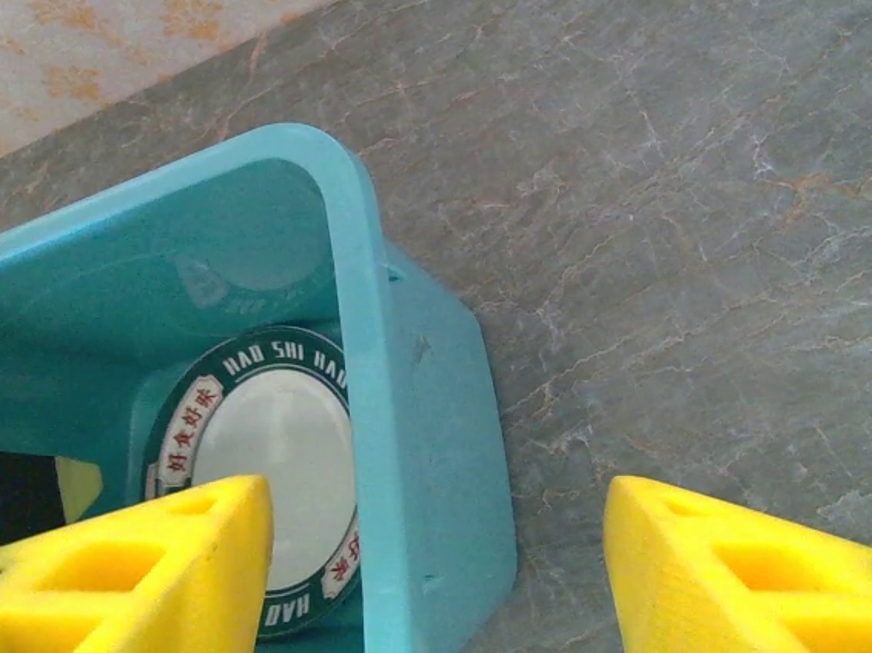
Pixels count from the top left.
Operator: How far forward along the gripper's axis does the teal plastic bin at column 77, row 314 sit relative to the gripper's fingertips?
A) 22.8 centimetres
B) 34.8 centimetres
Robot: A
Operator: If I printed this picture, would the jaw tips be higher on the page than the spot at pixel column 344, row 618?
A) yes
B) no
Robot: A
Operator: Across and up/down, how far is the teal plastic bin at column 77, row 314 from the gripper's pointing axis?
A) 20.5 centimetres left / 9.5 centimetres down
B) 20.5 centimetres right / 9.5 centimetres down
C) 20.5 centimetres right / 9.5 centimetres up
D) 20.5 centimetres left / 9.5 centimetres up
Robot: A
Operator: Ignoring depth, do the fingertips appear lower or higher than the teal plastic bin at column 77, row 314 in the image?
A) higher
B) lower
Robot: B
